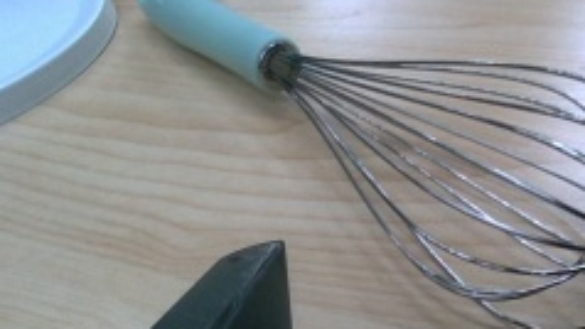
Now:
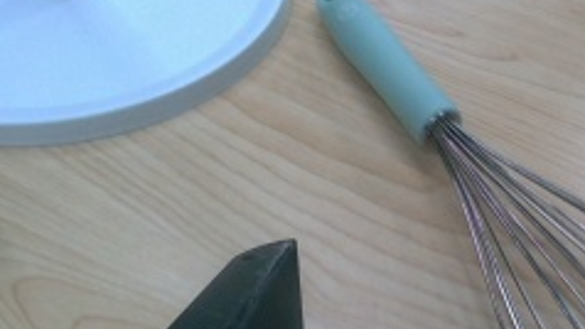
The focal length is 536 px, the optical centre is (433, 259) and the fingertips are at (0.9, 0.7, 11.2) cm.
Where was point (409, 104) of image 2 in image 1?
[239, 49]
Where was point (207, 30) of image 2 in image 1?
[19, 48]
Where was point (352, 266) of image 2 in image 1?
[205, 213]
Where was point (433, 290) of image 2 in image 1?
[300, 213]
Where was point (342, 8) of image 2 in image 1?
out of view
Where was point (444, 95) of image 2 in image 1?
[273, 31]
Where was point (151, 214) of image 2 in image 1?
out of view
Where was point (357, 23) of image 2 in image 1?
[175, 0]
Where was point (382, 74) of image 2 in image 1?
[209, 36]
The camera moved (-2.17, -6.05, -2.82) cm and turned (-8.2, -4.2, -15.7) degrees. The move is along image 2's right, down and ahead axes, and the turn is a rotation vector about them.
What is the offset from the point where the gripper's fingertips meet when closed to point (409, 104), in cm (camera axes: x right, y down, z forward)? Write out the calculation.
Match in image 1: (239, 49)
Lens distortion: small
With the camera's turn undone = (239, 49) rotated by (8.2, 4.2, 15.7) degrees = (347, -82)
Disparity in y = -82 - 104 = -186 px
Pixels from centre = -82 - 259 = -341 px
Depth = (focal length * move down - pixels from centre * move ahead) / disparity = (536 * (-6.05) - (-341) * (-2.82)) / (-186) = (-3242.8 - 961.62) / (-186) = -4204.42 / (-186) = 22.6 cm
Right of the camera = (x - centre x) * depth / focal length = (409 - 433) * 22.6 / 536 = -1.0 cm
Down from the camera = (y - centre y) * depth / focal length = (104 - 259) * 22.6 / 536 = -6.5 cm
From the fingertips = (right, down, depth) - fingertips = (-1.0, -6.5, 22.6) - (0.9, 0.7, 11.2) = (-1.9, -7.2, 11.4) cm
Between the fingers? no
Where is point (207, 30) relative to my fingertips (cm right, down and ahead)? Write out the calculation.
Match in image 1: (19, 48)
Lens distortion: small
With the camera's turn undone = (19, 48) rotated by (8.2, 4.2, 15.7) degrees = (131, -138)
Disparity in y = -138 - 30 = -168 px
Pixels from centre = -138 - 259 = -397 px
Depth = (focal length * move down - pixels from centre * move ahead) / disparity = (536 * (-6.05) - (-397) * (-2.82)) / (-168) = (-3242.8 - 1119.54) / (-168) = -4362.34 / (-168) = 26.0 cm
Right of the camera = (x - centre x) * depth / focal length = (207 - 433) * 26.0 / 536 = -11.0 cm
Down from the camera = (y - centre y) * depth / focal length = (30 - 259) * 26.0 / 536 = -11.1 cm
From the fingertips = (right, down, depth) - fingertips = (-11.0, -11.1, 26.0) - (0.9, 0.7, 11.2) = (-11.9, -11.8, 14.8) cm
Between the fingers? no
